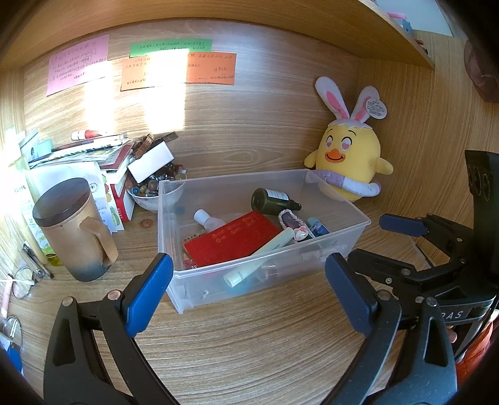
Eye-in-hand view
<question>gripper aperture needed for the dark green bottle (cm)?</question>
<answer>3.7 cm</answer>
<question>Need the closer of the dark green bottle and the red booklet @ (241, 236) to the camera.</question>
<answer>the red booklet</answer>
